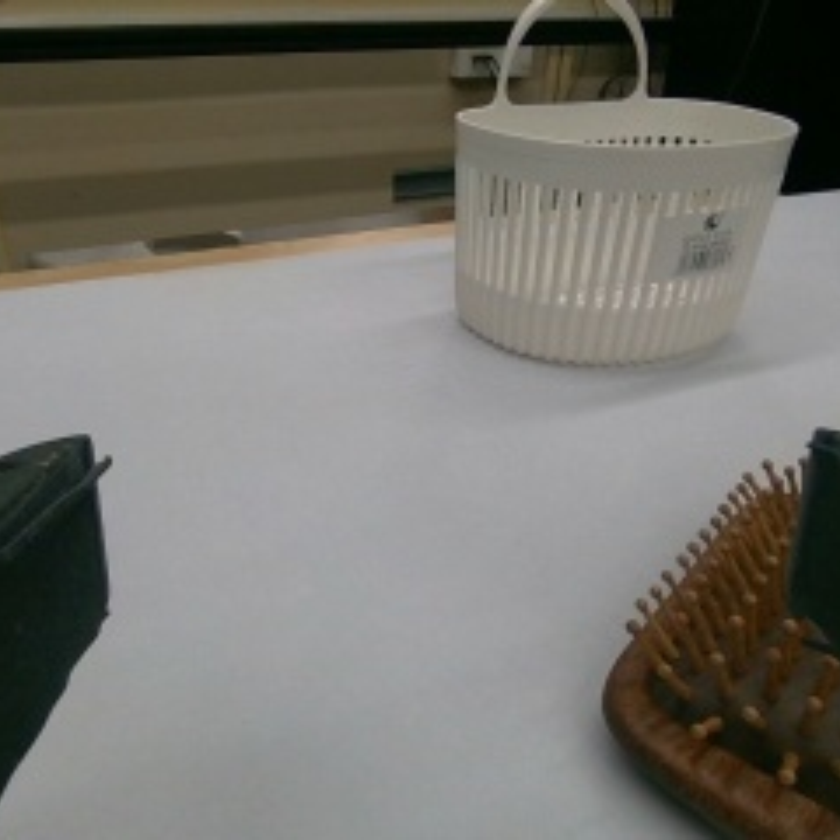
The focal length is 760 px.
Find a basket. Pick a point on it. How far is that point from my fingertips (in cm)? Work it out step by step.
Where the fingertips would meet: pixel (433, 470), depth ≈ 11.4 cm
Basket: pixel (617, 194), depth ≈ 31.0 cm
Forward = object depth − fingertip depth = 31.0 − 11.4 = 19.6 cm
Right of the fingertips ≈ 9.2 cm
Down from the fingertips ≈ -10.0 cm
Distance = √(forward² + right² + down²) = √(19.6² + 9.2² + (-10.0)²) = 23.8 cm
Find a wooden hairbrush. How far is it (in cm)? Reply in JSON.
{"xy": [740, 708], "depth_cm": 16.3}
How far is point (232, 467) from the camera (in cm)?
28.5
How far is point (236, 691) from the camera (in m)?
0.20
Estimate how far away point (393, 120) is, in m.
1.54
